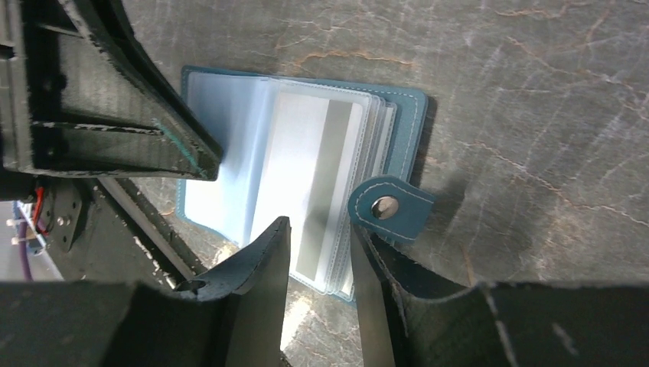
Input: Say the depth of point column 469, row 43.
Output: Roughly 135mm.
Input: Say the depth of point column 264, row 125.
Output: Roughly 179mm.
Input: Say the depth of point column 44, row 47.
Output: Roughly 132mm.
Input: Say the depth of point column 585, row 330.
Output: Roughly 30mm.
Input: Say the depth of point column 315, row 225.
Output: Roughly 163mm.
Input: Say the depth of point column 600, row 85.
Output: Roughly 115mm.
